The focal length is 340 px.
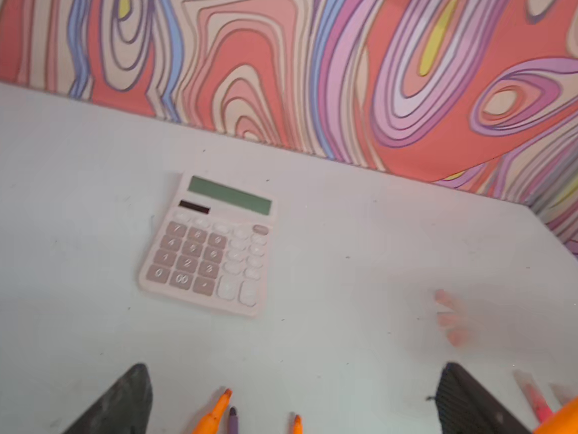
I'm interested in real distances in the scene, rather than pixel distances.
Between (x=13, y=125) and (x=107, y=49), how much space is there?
0.527 ft

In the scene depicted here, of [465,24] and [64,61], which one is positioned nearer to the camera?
[64,61]

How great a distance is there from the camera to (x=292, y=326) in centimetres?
34.8

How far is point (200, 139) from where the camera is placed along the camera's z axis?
519mm

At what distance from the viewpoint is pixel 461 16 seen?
1.734 feet

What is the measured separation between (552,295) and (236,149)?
0.560 meters

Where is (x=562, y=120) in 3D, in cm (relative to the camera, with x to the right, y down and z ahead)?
(57.4, -19.1, 68.5)

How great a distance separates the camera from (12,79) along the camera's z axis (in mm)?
487

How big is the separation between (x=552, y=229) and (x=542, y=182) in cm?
10.7

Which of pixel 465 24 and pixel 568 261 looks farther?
pixel 568 261

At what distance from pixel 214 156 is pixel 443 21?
16.65 inches

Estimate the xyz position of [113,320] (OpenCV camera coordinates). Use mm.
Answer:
(-148, 80, 292)

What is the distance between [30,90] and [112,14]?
148 millimetres

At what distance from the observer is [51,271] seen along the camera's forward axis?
303mm

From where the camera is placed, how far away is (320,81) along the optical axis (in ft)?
1.841

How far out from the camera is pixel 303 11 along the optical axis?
49.1 cm

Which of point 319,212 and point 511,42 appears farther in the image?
point 511,42

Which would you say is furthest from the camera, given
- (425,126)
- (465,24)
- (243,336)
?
(425,126)

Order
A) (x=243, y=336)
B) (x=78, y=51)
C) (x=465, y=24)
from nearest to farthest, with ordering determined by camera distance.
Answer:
(x=243, y=336)
(x=78, y=51)
(x=465, y=24)

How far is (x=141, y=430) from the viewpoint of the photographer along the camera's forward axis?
3.73 inches

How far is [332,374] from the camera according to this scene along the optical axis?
1.072 feet

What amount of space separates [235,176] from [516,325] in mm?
435

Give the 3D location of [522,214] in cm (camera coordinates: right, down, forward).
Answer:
(51.9, -0.8, 74.1)
